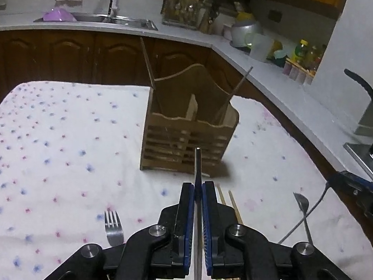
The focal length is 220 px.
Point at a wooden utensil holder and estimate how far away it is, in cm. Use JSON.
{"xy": [188, 133], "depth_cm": 34.9}
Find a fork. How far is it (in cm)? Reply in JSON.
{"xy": [113, 225], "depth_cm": 27.2}
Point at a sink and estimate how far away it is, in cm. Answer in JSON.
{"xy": [106, 17], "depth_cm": 134.9}
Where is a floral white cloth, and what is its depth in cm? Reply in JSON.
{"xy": [45, 155], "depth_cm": 32.6}
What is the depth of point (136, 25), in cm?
129.9
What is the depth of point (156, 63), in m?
1.295
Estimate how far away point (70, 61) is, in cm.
111.3
